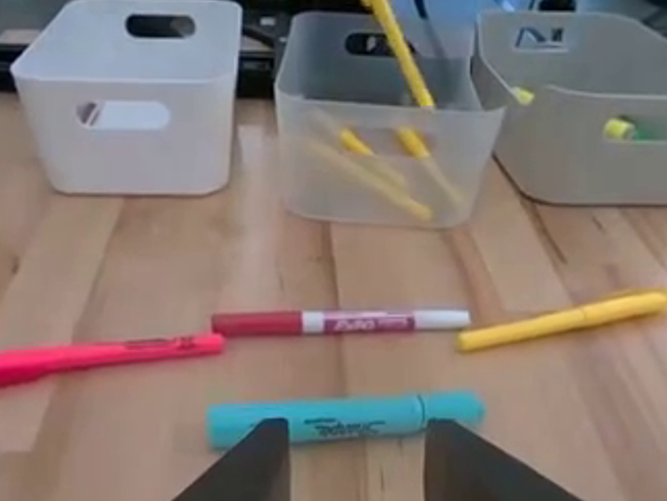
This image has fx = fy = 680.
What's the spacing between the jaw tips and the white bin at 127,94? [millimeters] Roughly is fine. 354 mm
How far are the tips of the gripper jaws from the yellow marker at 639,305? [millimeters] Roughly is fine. 313 mm
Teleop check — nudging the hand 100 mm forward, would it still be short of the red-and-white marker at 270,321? Yes
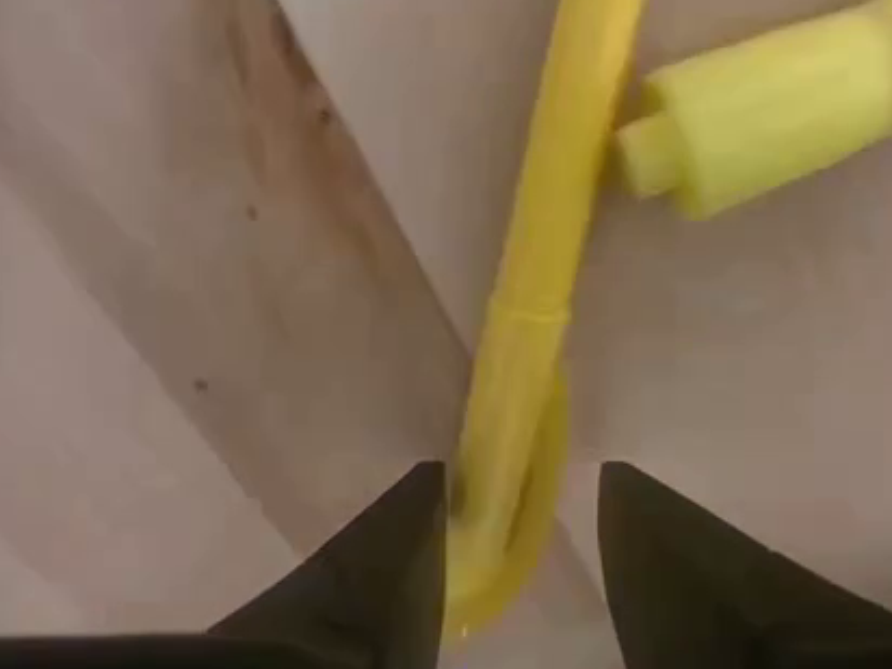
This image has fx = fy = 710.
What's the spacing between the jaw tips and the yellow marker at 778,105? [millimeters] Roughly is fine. 63 mm
